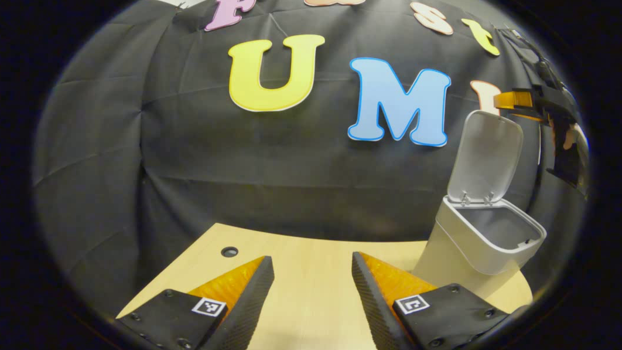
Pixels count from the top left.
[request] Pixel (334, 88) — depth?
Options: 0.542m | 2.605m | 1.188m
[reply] 0.542m
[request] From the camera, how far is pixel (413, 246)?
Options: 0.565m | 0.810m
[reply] 0.565m
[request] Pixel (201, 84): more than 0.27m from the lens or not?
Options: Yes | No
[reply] Yes
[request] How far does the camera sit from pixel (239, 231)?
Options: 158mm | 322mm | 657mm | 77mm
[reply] 657mm
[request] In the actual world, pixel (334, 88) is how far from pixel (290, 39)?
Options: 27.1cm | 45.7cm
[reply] 27.1cm
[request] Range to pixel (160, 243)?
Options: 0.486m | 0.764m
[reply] 0.764m
